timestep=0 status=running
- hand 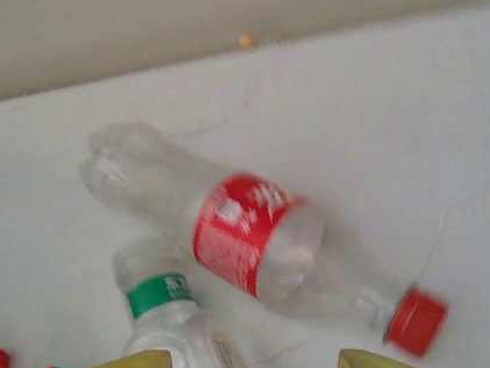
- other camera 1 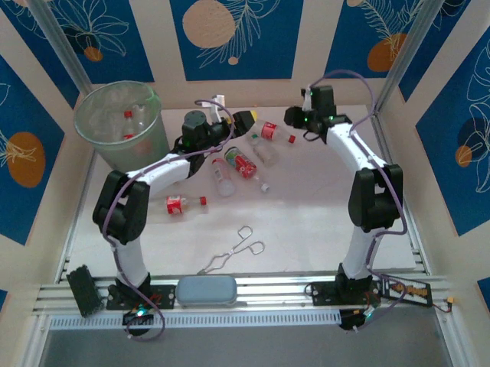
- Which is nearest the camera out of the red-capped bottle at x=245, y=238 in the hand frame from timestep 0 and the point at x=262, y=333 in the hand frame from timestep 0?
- The red-capped bottle at x=245, y=238 in the hand frame from timestep 0.
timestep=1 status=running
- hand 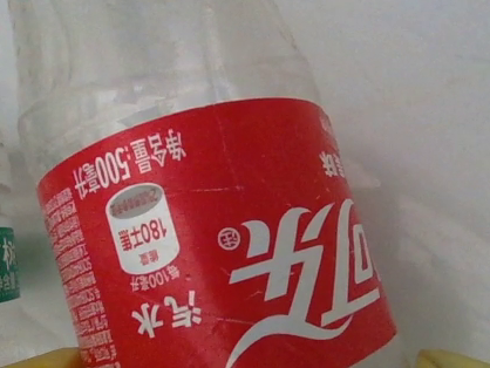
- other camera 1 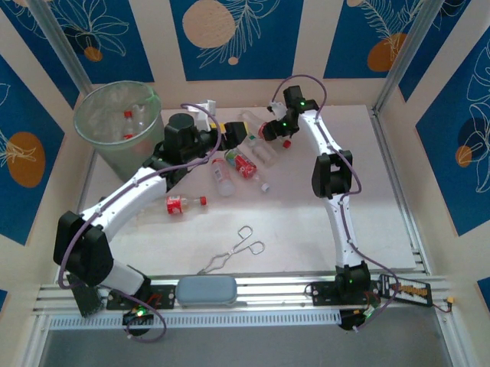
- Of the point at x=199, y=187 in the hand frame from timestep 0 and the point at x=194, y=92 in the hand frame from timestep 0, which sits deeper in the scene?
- The point at x=194, y=92 in the hand frame from timestep 0.
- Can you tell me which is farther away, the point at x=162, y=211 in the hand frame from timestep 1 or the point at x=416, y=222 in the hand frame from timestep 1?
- The point at x=416, y=222 in the hand frame from timestep 1.
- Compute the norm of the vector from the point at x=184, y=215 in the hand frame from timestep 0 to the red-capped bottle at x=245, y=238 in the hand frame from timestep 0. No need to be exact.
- Approx. 47 millimeters.
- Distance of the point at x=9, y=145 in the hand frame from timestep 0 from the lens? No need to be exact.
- Approx. 437 millimeters.
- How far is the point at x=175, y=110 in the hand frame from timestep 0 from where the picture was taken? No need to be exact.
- Approx. 367 millimeters.
